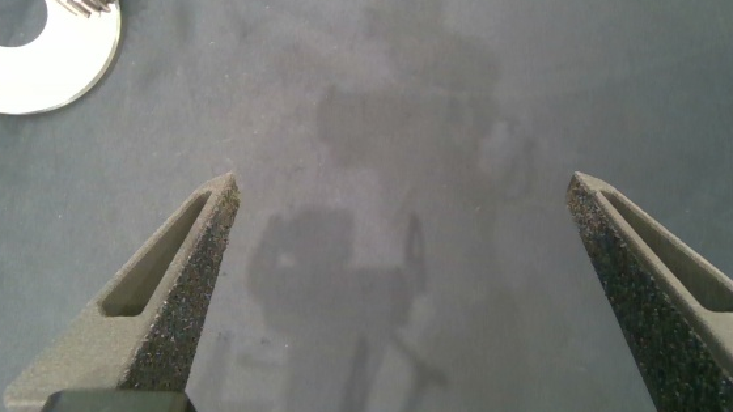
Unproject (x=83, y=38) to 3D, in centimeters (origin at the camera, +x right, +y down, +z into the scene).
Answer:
(-20.1, -11.9, 29.7)

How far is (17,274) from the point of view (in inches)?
11.74

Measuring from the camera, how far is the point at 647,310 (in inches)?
3.50

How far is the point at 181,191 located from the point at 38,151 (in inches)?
4.07

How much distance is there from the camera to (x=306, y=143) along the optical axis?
32.0 cm

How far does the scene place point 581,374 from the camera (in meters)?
0.345

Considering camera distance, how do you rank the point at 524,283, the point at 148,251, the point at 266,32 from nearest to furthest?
the point at 148,251, the point at 266,32, the point at 524,283

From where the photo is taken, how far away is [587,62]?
34.3cm

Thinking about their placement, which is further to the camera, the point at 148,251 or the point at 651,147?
the point at 651,147

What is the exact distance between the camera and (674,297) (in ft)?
0.266

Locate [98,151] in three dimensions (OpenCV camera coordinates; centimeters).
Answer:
(-19.4, -4.0, 30.4)

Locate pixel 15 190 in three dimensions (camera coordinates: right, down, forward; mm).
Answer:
(-251, -11, 298)

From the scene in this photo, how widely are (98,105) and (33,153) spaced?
2.25 inches

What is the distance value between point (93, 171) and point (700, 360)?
1.140ft

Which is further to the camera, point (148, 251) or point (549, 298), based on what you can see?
point (549, 298)

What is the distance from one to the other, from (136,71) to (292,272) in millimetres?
187

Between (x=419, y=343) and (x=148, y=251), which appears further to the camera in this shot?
(x=419, y=343)

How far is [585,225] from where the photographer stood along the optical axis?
117mm

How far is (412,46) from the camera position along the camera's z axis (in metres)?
0.328

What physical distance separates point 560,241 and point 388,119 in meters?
0.169

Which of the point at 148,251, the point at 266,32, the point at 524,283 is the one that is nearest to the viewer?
the point at 148,251

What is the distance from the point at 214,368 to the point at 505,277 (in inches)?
9.20

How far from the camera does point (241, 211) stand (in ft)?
1.034
